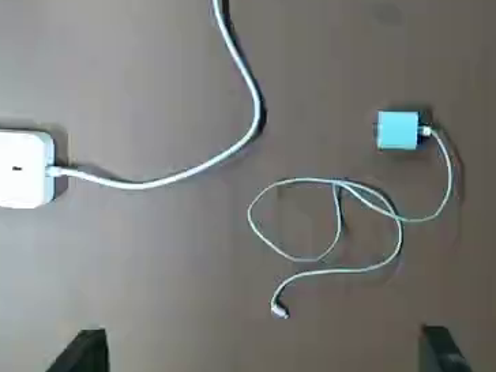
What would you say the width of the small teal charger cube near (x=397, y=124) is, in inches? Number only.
1.9
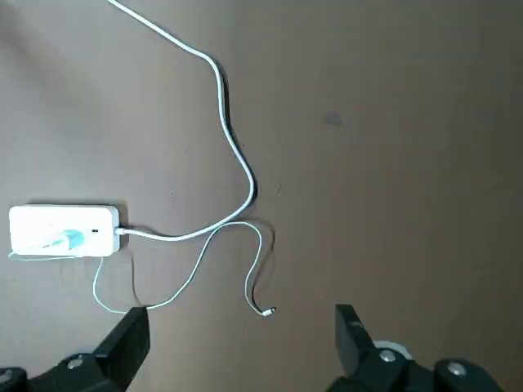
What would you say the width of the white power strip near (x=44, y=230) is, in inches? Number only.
3.6
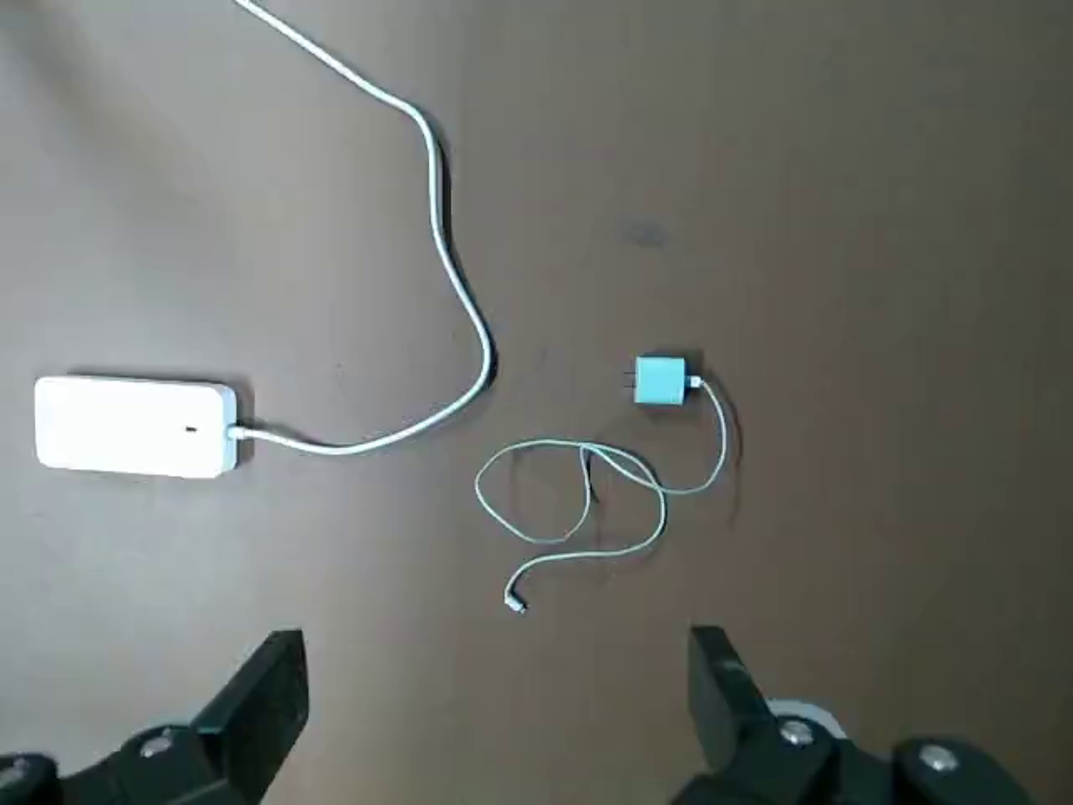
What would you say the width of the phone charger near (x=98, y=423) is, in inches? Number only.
3.5
